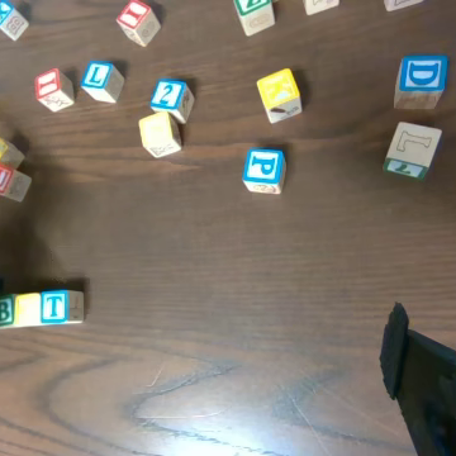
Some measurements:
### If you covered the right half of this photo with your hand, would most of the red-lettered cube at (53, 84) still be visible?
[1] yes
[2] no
1

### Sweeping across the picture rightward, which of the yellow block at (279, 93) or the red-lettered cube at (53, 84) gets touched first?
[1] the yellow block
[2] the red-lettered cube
2

